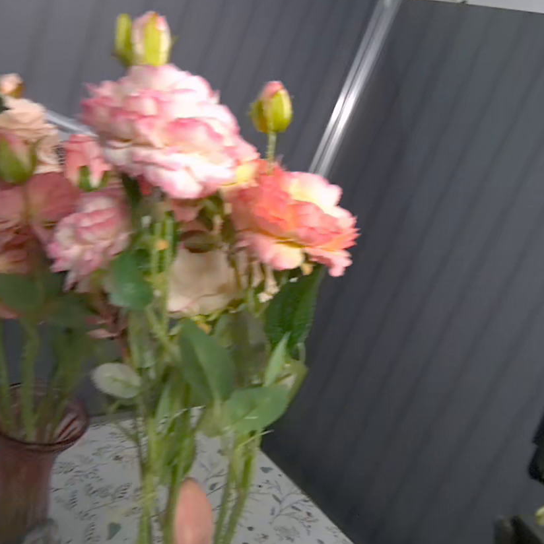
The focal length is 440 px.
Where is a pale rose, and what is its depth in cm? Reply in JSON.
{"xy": [295, 228], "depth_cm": 24.0}
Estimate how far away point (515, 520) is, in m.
0.09
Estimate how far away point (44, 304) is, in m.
0.36
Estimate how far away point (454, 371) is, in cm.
79.6
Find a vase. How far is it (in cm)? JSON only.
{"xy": [9, 500], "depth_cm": 43.9}
